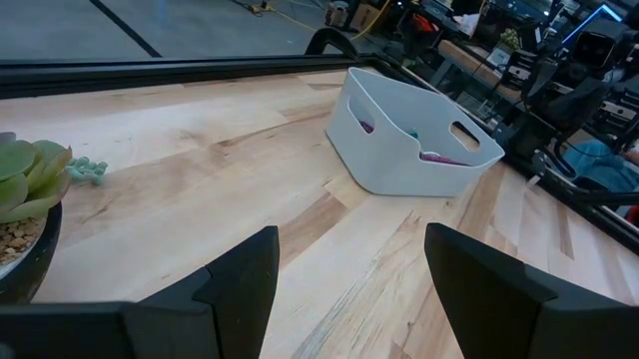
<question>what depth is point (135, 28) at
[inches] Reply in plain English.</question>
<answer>I'd estimate 82.8 inches.</answer>
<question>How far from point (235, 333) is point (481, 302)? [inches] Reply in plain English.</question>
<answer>It's about 2.2 inches.</answer>
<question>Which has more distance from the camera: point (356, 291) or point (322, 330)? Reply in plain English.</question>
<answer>Point (356, 291), by depth.</answer>
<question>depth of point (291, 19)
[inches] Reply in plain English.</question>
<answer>Depth: 150.6 inches.</answer>
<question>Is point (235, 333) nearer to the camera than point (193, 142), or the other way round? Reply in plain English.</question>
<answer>Point (235, 333) is closer to the camera.</answer>
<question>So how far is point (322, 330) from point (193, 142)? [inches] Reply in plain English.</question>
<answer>About 7.5 inches apart.</answer>
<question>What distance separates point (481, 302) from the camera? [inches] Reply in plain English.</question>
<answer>It's 2.9 inches away.</answer>
